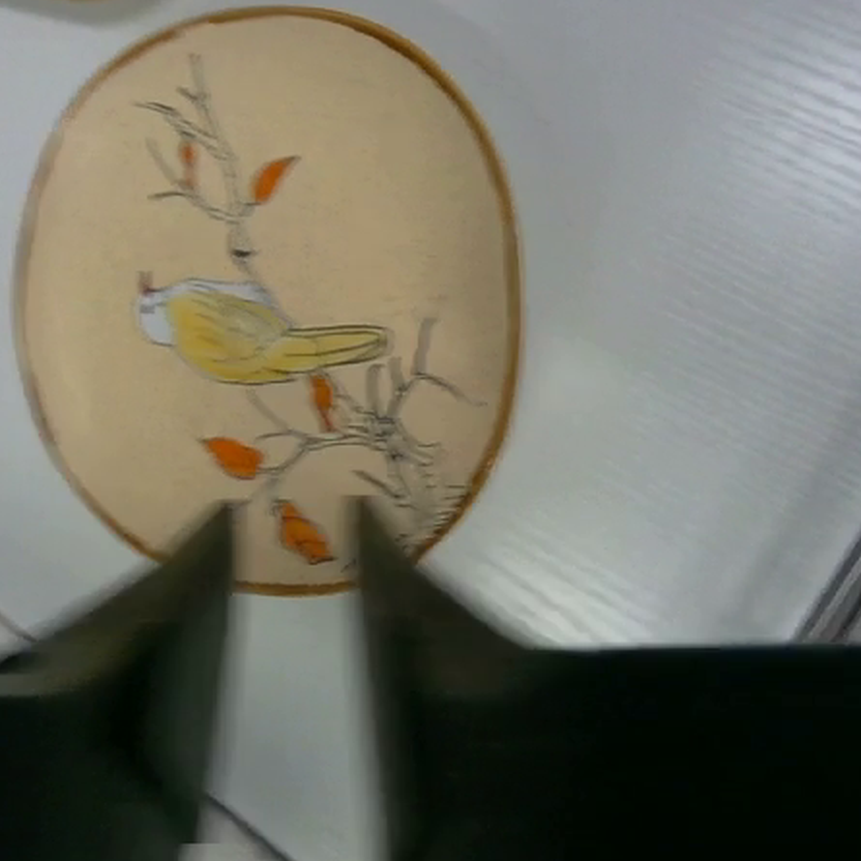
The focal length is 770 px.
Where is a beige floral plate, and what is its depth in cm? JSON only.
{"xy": [267, 273], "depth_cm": 26.9}
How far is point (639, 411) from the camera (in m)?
0.240
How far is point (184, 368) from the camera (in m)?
0.289
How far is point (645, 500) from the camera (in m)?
0.243
